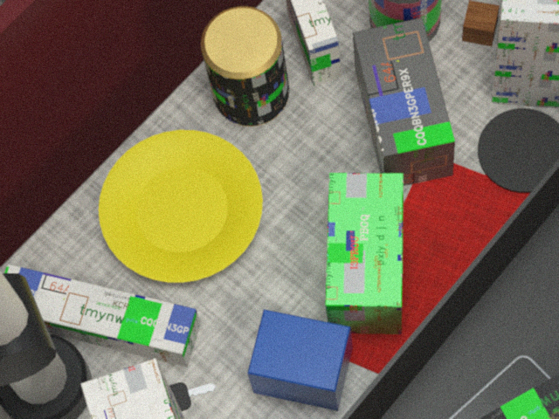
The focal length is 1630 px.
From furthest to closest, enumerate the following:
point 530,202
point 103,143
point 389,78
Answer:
point 103,143 → point 389,78 → point 530,202

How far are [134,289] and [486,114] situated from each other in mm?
372

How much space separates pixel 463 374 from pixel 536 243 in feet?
0.469

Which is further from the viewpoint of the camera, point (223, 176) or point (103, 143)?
point (103, 143)

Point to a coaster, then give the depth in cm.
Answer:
(519, 148), 153.5 cm

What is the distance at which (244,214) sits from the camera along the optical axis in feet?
4.996

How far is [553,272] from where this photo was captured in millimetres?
1488

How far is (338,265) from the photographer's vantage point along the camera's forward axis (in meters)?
1.424

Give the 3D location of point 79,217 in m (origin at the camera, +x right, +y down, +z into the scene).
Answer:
(-0.189, 0.008, 1.546)

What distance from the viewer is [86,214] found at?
5.077 feet

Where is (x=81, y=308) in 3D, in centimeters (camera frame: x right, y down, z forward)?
(-17.8, 8.9, 146.7)

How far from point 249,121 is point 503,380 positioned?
0.344 metres

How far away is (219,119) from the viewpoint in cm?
157.5

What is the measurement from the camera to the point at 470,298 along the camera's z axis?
56.77 inches

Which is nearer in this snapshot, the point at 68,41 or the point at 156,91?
the point at 68,41

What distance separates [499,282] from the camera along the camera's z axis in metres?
1.489

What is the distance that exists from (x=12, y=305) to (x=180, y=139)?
0.348 meters

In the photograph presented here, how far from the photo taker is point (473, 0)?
1603mm
